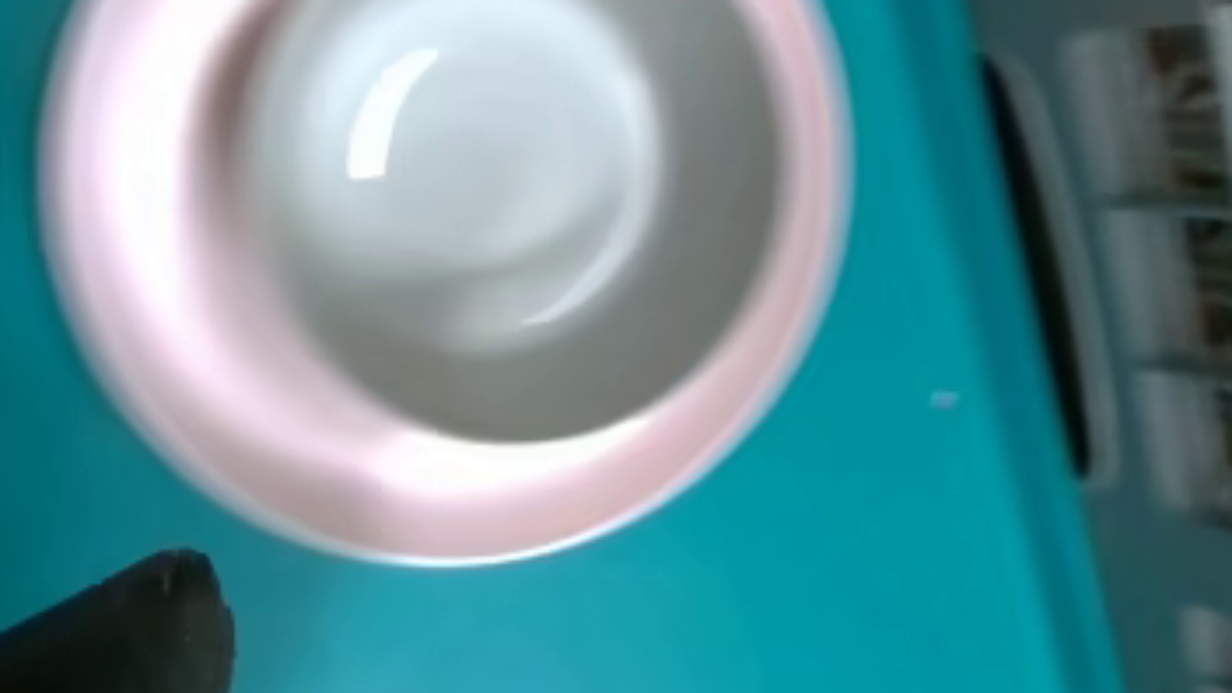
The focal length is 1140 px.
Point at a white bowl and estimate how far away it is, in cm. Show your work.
Location: (449, 124)
Edges: (43, 164), (848, 164)
Apparent size = 848 - 43 = 805 px
True size ≈ 19.0 cm
Depth = focal length * true size / apparent size = 1140 * 19.0 / 805 = 26.9 cm
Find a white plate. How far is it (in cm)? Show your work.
Location: (348, 474)
Edges: (43, 164), (848, 164)
Apparent size = 848 - 43 = 805 px
True size ≈ 19.0 cm
Depth = focal length * true size / apparent size = 1140 * 19.0 / 805 = 26.9 cm
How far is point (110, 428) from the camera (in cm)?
24.8
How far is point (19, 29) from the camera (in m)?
0.234
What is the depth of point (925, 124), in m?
0.355
